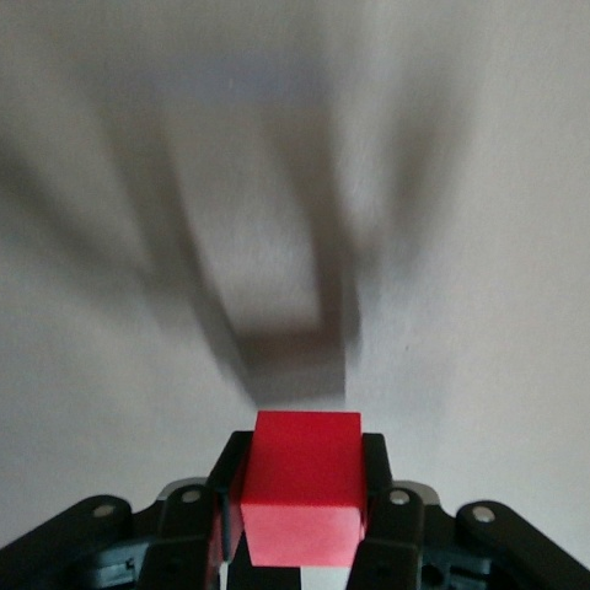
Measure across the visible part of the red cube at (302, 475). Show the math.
Actual span ≈ 4.6 cm
Opposite edges: (302, 412), (302, 566)
Span in the image = 566 - 412 = 154 px
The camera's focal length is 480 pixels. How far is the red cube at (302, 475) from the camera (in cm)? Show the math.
Depth = focal length × actual span / span in the image = 480 × 4.6 / 154 = 14.3 cm
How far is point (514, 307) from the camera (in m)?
0.170
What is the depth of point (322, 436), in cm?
14.8
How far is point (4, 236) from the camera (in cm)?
13.5
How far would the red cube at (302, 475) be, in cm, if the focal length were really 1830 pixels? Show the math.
Depth = focal length × actual span / span in the image = 1830 × 4.6 / 154 = 54.7 cm
